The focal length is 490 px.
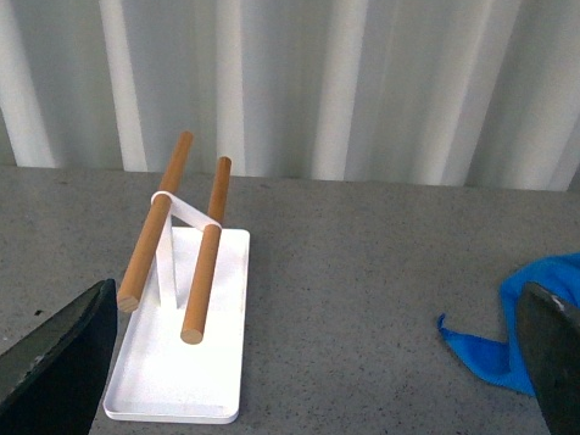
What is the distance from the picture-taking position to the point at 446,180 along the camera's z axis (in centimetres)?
73.1

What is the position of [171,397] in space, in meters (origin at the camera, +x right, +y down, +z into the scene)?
(-0.098, 0.149, 0.402)

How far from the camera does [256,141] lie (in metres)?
0.682

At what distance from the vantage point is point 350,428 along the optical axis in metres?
0.395

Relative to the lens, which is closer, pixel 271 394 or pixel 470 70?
pixel 271 394

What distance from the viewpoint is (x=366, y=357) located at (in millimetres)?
456

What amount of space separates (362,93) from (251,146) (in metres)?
0.168

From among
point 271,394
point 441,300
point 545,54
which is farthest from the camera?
point 545,54

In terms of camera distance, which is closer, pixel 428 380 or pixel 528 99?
pixel 428 380

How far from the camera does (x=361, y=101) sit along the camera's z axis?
64.5cm

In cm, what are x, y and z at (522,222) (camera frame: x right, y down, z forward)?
(31.3, 0.6, 67.0)

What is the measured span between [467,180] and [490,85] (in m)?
0.161

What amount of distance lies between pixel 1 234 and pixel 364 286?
431mm

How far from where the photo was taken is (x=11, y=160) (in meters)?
0.717

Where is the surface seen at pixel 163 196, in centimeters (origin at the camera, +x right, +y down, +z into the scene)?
(-10.6, -1.7, 40.3)

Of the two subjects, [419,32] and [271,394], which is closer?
[271,394]

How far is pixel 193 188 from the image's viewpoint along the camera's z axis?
0.689m

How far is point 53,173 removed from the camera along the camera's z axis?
2.276 feet

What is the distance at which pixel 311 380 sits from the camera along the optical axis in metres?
0.429

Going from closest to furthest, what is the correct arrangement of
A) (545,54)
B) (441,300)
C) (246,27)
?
(441,300) → (246,27) → (545,54)

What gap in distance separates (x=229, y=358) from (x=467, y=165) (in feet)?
1.568

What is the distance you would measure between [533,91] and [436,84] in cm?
13.7

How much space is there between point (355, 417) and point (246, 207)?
0.325 metres
